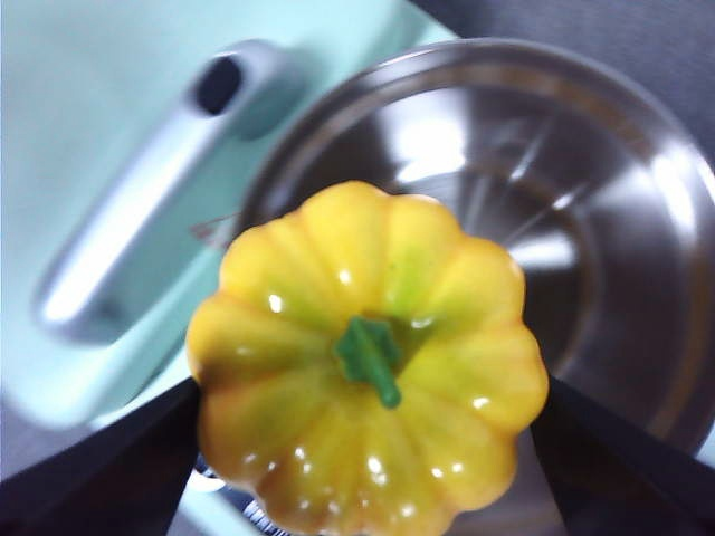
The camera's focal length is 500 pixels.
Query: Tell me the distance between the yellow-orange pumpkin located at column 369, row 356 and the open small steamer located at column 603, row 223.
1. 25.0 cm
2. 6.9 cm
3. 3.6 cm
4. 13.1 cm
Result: 4
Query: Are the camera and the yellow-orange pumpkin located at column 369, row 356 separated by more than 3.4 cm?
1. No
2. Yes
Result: 2
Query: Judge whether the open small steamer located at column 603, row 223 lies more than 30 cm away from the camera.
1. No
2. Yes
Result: 1
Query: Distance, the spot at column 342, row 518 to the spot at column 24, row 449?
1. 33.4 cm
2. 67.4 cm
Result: 1
